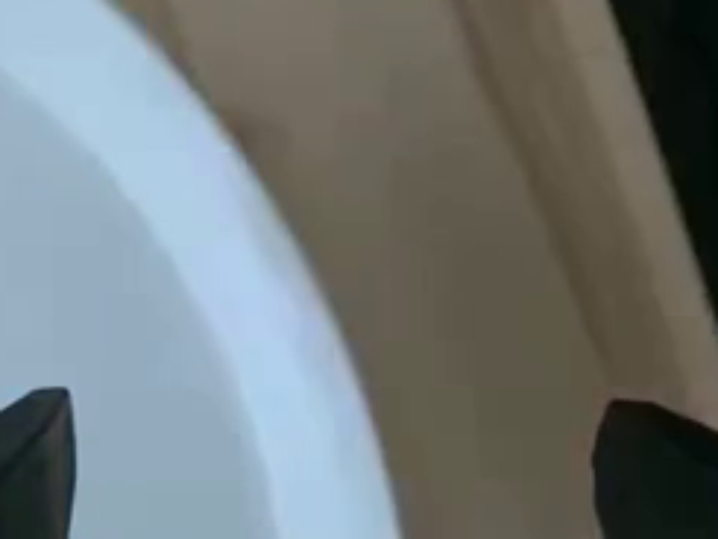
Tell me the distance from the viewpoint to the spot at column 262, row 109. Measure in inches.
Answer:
approximately 6.8 inches
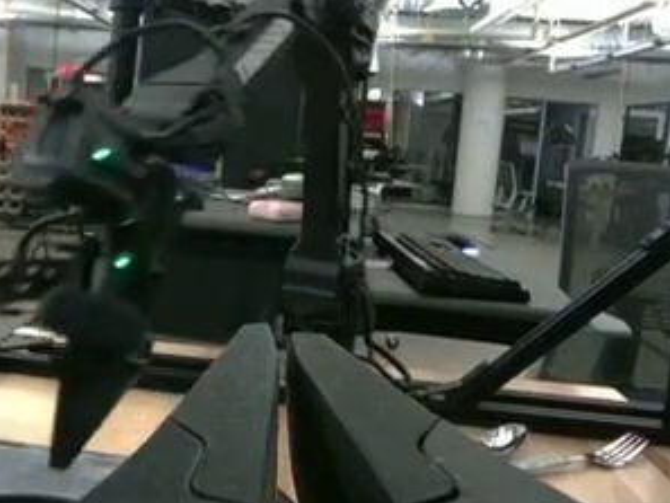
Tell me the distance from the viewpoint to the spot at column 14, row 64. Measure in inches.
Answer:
approximately 197.3 inches
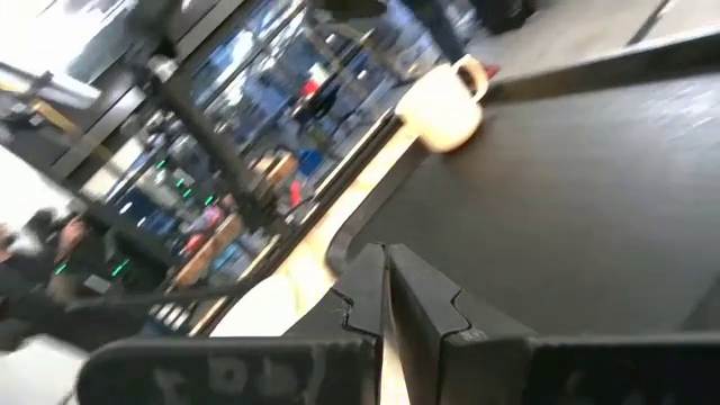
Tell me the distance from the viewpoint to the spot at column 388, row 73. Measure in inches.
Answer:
approximately 180.0 inches
